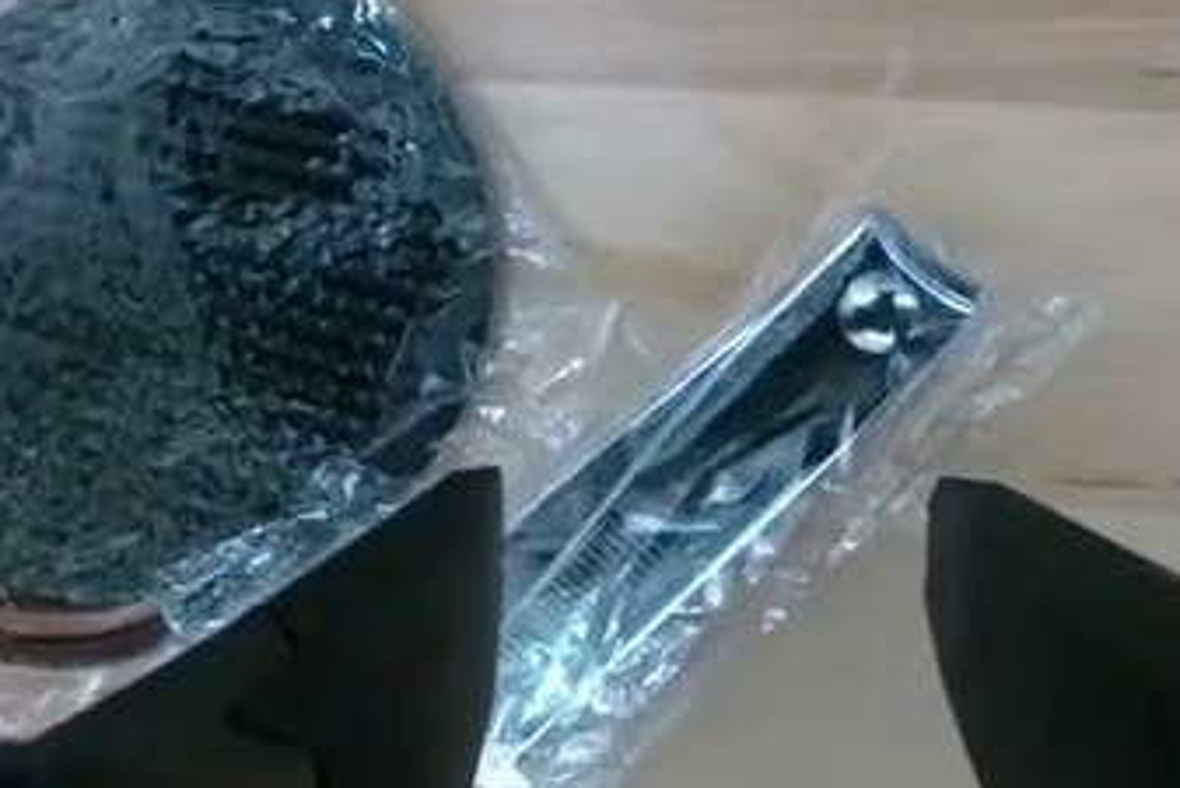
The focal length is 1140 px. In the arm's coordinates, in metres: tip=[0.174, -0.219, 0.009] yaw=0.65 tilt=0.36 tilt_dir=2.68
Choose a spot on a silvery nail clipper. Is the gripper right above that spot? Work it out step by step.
Silvery nail clipper: at (733, 460)
Spot straight below the gripper: (730, 467)
Error right in the picture ≈ 0.001 m
Error up in the picture ≈ 0.001 m
Picture right, in the arm's axes = (cos(yaw), sin(yaw)) = (cos(0.65), sin(0.65)) = (0.796, 0.605)
Picture up, in the arm's axes = (-sin(yaw), cos(yaw)) = (-0.605, 0.796)
Move = error right × picture right + error up × picture up = 0.001 × (0.796, 0.605) + 0.001 × (-0.605, 0.796) = (0.000, 0.001) m
New position = tip + move = (0.174, -0.219) + (0.000, 0.001) = (0.174, -0.218) m
Distance to move = √(0.000² + 0.001²) = 0.001 m
Lined up (within 0.02 m)? 0.001 < 0.02, so yes
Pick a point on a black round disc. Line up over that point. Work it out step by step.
Black round disc: at (134, 313)
Spot straight below the gripper: (730, 467)
Error right in the picture ≈ -0.069 m
Error up in the picture ≈ 0.018 m
Picture right, in the arm's axes = (cos(yaw), sin(yaw)) = (cos(0.65), sin(0.65)) = (0.796, 0.605)
Picture up, in the arm's axes = (-sin(yaw), cos(yaw)) = (-0.605, 0.796)
Move = error right × picture right + error up × picture up = -0.069 × (0.796, 0.605) + 0.018 × (-0.605, 0.796) = (-0.066, -0.027) m
New position = tip + move = (0.174, -0.219) + (-0.066, -0.027) = (0.108, -0.246) m
Distance to move = √((-0.066)² + (-0.027)²) = 0.071 m
Lined up before the move (within 0.02 m)? 0.071 ≥ 0.02, so no
